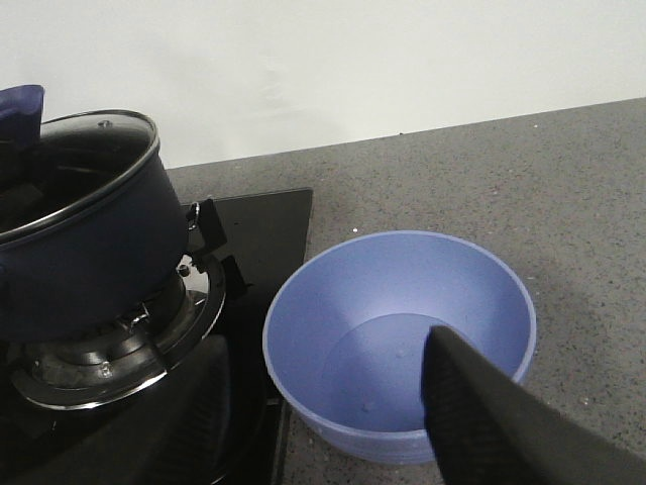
Seen in the photo, is the light blue bowl at pixel (350, 318) positioned left or right of the pot at pixel (95, 226)?
=> right
Going by the picture alone, is the pot at pixel (95, 226) up or down from the light blue bowl at pixel (350, 318)? One word.
=> up
With a forward move of 0.3 m, do the fingertips end up short of where they'd be level with the light blue bowl at pixel (350, 318)?
=> no
